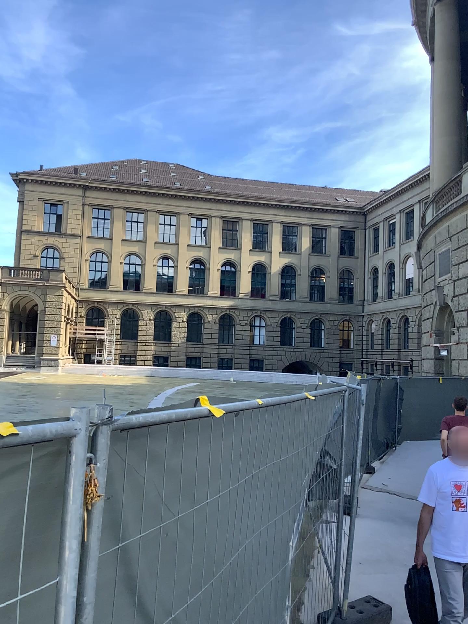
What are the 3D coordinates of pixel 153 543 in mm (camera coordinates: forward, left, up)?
(1851, 284, -851)

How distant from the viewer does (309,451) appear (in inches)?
127

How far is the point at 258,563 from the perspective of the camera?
2.90 metres

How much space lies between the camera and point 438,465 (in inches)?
145

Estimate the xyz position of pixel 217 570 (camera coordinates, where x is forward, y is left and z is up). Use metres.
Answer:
(2.28, 0.07, -1.16)

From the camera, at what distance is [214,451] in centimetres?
209

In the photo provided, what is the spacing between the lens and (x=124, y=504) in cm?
145

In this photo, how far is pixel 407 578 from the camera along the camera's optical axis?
3.78m

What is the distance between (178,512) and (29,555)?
0.75 metres

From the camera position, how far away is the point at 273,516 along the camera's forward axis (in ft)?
9.07

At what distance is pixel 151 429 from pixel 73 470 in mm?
425

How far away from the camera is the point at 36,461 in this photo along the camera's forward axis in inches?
43.6

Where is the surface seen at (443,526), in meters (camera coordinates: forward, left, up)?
(3.64, -1.48, -1.55)

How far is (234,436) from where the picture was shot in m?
2.21
